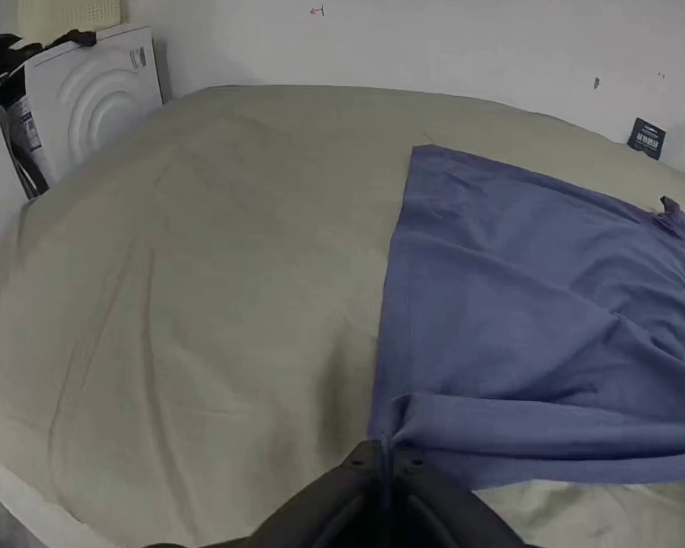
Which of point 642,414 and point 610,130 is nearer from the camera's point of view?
point 642,414

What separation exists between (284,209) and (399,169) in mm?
165

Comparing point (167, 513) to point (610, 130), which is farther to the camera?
point (610, 130)

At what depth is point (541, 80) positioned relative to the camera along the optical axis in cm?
81.7

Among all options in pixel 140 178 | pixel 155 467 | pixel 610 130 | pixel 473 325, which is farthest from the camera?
pixel 610 130

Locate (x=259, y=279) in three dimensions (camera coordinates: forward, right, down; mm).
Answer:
(260, -69, 3)

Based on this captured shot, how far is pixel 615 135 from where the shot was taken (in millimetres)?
831

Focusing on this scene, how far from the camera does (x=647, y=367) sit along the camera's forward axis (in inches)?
6.48

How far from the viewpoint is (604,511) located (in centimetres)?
10.7

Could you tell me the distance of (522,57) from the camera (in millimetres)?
788

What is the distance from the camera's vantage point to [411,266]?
0.261 metres

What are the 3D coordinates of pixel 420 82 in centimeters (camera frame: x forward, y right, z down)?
(94.3, 23.9, -66.1)

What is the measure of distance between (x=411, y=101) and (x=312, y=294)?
694 mm

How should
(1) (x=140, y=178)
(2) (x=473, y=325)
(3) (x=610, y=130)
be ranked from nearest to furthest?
1. (2) (x=473, y=325)
2. (1) (x=140, y=178)
3. (3) (x=610, y=130)

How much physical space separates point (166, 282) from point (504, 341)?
28.8 centimetres

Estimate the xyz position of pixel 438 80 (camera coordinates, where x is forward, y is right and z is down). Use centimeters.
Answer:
(92.5, 29.5, -66.6)

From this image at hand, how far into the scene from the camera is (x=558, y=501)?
11.9 centimetres

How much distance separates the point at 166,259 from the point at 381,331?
0.222 metres

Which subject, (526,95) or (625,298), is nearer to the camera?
(625,298)

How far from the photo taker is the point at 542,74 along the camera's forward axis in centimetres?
80.1

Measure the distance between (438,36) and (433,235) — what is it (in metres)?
0.939

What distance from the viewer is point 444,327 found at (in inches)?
8.49

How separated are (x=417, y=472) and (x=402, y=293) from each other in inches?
6.66
